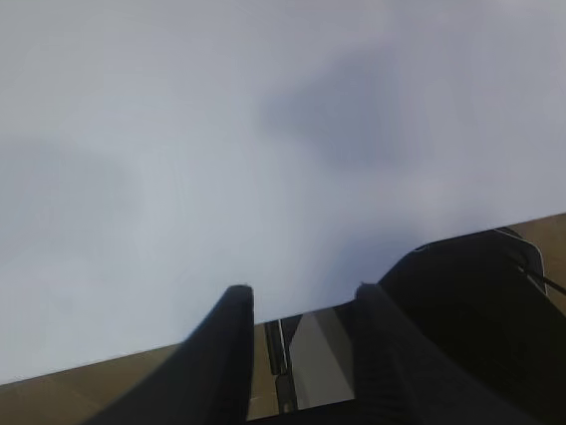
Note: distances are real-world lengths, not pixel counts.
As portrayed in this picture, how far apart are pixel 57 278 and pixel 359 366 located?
0.746 feet

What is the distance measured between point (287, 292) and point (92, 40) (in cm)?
18.3

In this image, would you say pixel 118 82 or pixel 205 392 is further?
pixel 118 82

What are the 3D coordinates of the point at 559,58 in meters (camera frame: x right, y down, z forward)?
(0.170, -0.095, 0.297)

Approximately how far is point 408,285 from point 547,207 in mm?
100

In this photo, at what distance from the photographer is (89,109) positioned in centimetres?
27.9

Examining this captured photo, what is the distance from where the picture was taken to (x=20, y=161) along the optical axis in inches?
10.96

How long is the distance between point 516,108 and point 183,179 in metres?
0.206

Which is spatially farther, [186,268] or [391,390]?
[186,268]

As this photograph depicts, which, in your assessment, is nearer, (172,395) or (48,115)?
(172,395)

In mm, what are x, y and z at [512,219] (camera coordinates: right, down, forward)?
(142, 5, 302)

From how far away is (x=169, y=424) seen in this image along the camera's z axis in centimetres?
6.7

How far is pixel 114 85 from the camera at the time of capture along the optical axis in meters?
0.279

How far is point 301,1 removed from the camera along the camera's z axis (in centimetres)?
28.3

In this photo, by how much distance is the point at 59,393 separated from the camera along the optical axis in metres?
1.098

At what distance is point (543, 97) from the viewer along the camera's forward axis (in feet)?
0.977

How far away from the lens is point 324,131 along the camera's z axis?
29.1 cm

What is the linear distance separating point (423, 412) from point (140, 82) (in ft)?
0.838

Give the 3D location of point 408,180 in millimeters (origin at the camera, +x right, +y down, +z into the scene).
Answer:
(76, -20, 297)

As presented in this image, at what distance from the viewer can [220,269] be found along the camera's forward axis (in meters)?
0.294

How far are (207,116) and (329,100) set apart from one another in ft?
0.238
